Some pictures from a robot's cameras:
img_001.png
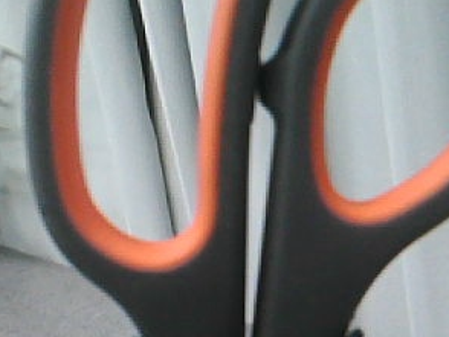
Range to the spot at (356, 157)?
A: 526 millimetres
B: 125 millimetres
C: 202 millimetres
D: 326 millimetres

A

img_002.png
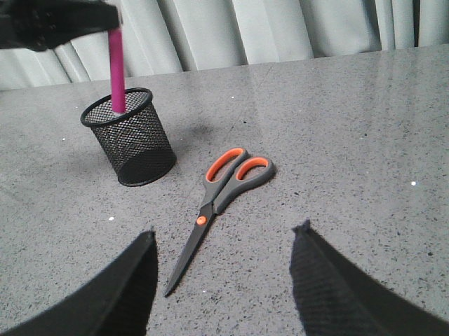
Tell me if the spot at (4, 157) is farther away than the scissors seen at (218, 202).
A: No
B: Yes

B

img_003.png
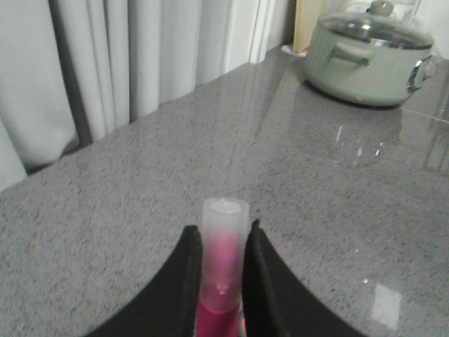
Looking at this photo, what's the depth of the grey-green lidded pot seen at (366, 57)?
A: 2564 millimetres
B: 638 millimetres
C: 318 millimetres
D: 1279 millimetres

B

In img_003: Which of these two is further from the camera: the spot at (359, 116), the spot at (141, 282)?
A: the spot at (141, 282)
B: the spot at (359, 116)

B

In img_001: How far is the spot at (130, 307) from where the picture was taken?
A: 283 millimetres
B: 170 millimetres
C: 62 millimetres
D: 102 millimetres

D

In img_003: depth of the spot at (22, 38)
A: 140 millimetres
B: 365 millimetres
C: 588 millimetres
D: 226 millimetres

B

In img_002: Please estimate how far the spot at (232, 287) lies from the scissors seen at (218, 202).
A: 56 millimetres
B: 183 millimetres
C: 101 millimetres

C

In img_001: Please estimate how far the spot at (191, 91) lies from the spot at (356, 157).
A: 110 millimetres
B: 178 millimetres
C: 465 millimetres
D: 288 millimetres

B

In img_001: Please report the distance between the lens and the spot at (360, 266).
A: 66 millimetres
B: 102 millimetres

B

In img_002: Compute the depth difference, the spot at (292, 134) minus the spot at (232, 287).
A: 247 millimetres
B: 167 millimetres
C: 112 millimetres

B

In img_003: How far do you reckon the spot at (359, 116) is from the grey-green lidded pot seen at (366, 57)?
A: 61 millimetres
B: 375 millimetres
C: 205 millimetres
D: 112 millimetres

D

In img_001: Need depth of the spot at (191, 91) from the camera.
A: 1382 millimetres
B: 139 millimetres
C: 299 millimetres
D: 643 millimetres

D

